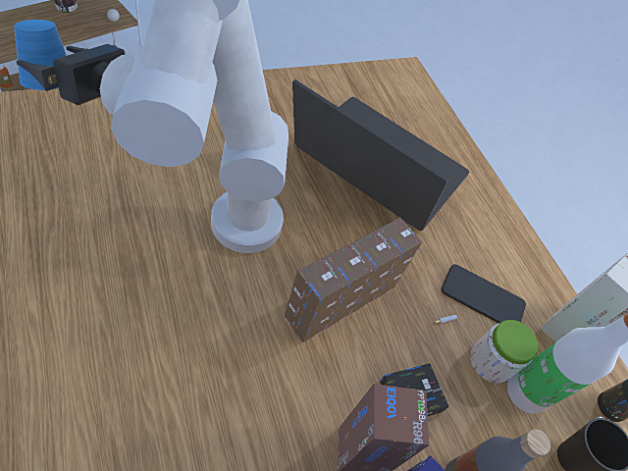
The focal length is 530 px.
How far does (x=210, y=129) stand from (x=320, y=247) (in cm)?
37.6

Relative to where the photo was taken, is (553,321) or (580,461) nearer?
(580,461)

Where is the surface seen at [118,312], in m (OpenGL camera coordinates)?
(-0.328, -0.129, -0.885)

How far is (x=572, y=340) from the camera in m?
0.777

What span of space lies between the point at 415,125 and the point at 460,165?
15.8 centimetres

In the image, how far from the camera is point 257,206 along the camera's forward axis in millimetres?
926

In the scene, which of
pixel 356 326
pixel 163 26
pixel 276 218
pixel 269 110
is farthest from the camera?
pixel 276 218

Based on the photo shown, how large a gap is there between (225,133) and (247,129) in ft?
0.151

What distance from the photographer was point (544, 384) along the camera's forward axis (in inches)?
32.97

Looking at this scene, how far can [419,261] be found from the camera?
105.6 centimetres

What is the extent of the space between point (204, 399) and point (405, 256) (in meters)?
0.399

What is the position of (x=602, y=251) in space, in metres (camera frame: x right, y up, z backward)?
(1.157, -0.065, -2.111)

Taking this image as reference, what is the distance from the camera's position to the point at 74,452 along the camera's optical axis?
75.4 centimetres

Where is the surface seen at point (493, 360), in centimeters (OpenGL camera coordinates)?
(30.0, -20.9, -88.3)

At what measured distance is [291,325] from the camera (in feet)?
3.018

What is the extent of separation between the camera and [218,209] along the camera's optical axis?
0.998 m

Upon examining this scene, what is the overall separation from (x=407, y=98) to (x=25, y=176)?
2.921 ft

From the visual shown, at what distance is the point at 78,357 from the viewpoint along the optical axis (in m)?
0.831

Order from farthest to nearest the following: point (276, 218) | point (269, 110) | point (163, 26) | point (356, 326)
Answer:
1. point (276, 218)
2. point (356, 326)
3. point (269, 110)
4. point (163, 26)

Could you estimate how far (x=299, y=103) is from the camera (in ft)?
3.353

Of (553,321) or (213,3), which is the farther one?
(553,321)

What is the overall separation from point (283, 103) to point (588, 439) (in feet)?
3.009
